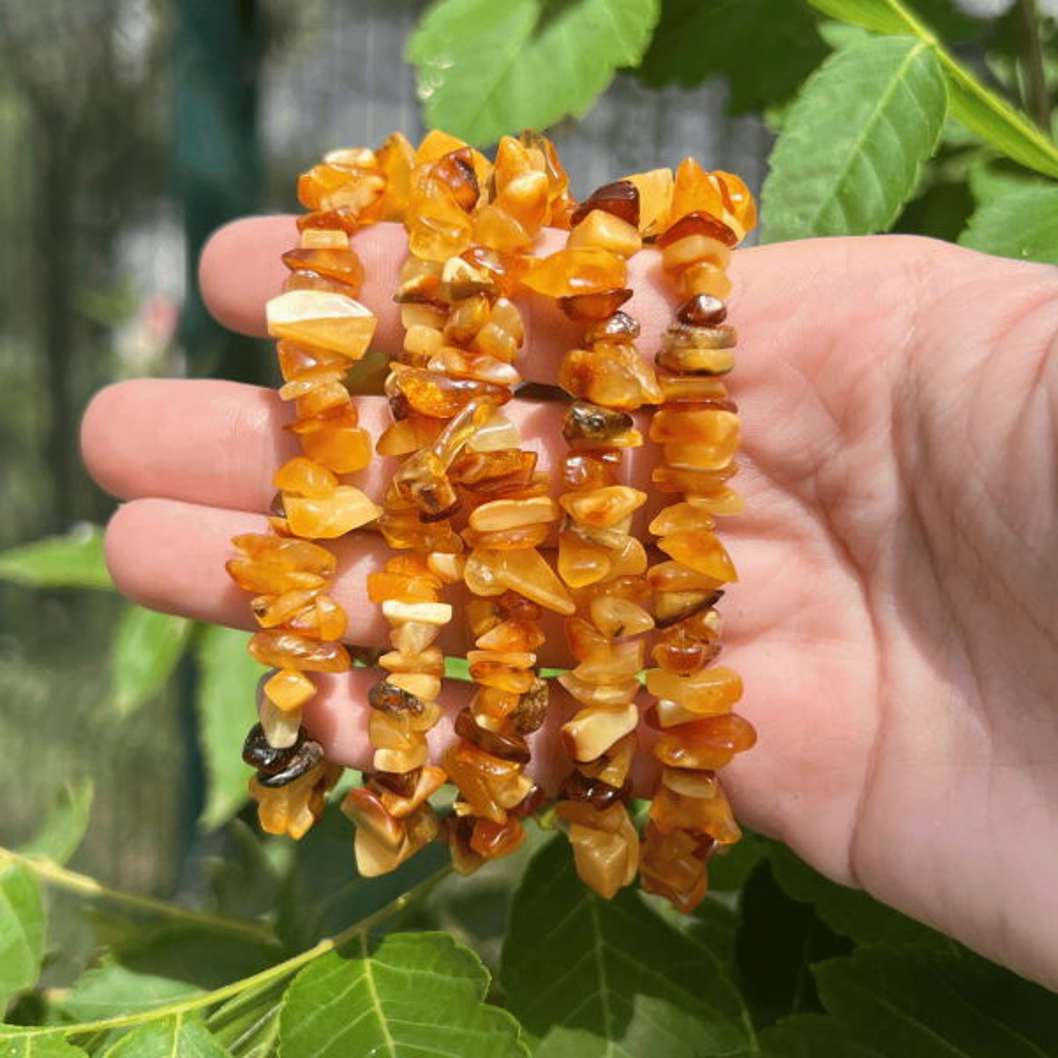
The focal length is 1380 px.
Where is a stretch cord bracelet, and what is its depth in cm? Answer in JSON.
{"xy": [693, 540], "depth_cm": 17.7}
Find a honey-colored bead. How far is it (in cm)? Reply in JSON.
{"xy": [321, 321], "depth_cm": 18.0}
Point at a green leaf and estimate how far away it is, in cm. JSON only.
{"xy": [612, 974], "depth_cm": 18.5}
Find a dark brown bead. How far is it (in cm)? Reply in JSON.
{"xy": [699, 228], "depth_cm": 17.7}
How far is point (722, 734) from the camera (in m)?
0.179
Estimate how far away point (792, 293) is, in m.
0.186
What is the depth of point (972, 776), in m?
0.177
